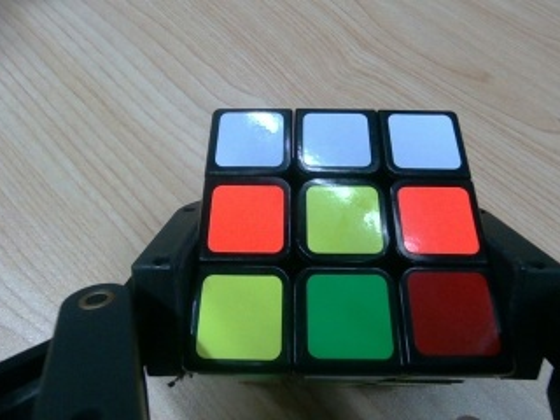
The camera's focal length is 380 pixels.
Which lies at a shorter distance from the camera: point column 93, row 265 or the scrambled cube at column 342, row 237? the scrambled cube at column 342, row 237
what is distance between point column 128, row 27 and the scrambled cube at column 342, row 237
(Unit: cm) 17.2 cm
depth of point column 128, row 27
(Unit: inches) 7.4 in
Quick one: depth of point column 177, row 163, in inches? 5.9 in
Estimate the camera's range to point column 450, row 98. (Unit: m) 0.173 m
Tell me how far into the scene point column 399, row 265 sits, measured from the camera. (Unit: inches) 2.8 in
